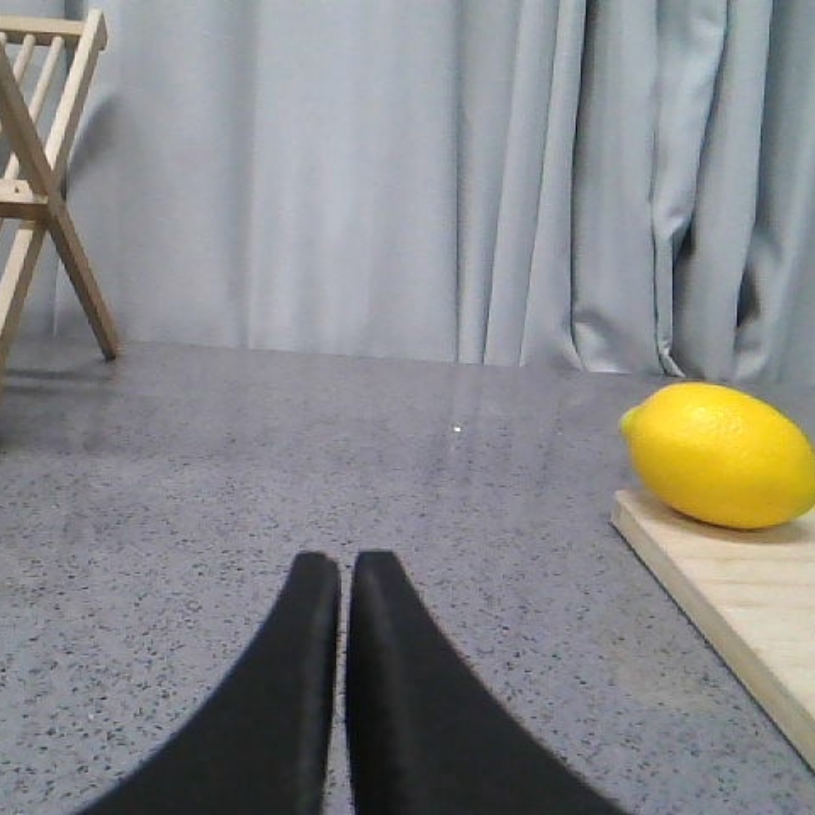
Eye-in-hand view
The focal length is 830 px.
The along-axis distance from the fingertips to the lemon works out to 242 millimetres.
The left/right displacement of the lemon relative to the tool tip is 170 millimetres to the right.
